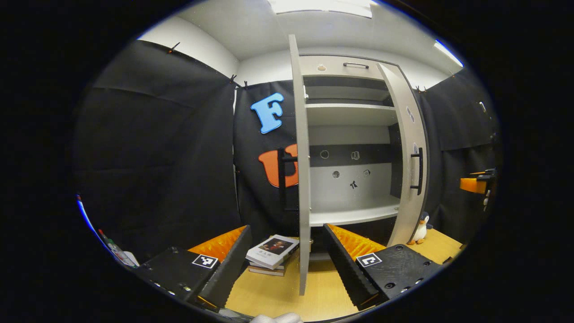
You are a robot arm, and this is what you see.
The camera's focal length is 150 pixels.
In the depth comparison of point (x=204, y=191) and point (x=228, y=228), the closer one is point (x=204, y=191).
